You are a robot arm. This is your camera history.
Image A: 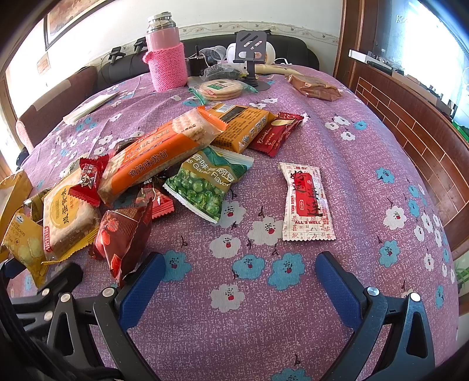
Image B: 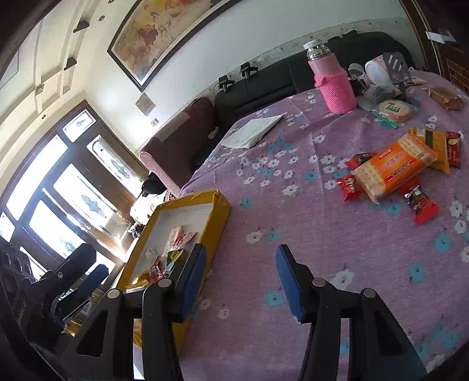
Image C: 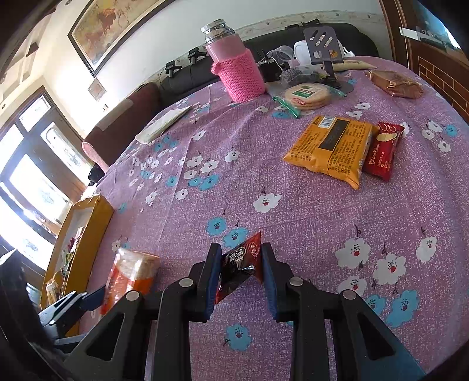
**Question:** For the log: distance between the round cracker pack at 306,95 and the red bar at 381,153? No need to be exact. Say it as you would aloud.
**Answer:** one hundred fifty-one millimetres

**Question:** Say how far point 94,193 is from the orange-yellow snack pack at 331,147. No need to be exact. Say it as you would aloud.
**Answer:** five hundred sixty-seven millimetres

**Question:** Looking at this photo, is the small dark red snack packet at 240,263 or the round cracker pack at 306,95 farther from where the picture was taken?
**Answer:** the round cracker pack

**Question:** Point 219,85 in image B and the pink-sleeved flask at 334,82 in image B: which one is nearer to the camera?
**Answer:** the pink-sleeved flask at 334,82 in image B

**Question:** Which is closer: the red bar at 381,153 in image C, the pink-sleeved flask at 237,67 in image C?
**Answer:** the red bar

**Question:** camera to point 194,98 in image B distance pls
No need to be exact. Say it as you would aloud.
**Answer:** one thousand seven hundred sixty-eight millimetres

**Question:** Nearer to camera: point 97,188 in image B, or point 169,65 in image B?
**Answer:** point 169,65 in image B

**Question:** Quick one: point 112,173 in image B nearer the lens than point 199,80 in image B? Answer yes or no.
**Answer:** no

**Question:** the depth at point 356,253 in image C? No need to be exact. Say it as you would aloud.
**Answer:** one hundred three millimetres

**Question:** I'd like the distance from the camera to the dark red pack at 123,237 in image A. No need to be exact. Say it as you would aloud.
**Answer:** seventy-seven millimetres

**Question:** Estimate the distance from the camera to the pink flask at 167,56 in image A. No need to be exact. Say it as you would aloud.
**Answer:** two hundred thirty-five millimetres

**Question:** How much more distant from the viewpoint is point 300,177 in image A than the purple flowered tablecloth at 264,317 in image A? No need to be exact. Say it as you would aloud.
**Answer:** forty-six millimetres

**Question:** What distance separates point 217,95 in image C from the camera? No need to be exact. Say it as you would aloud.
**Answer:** four hundred twenty-five millimetres

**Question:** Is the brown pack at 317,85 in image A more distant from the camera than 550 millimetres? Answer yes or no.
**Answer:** no

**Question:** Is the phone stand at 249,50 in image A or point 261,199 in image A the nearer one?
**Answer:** point 261,199 in image A

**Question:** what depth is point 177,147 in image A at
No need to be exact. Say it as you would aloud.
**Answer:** one hundred twenty-two millimetres

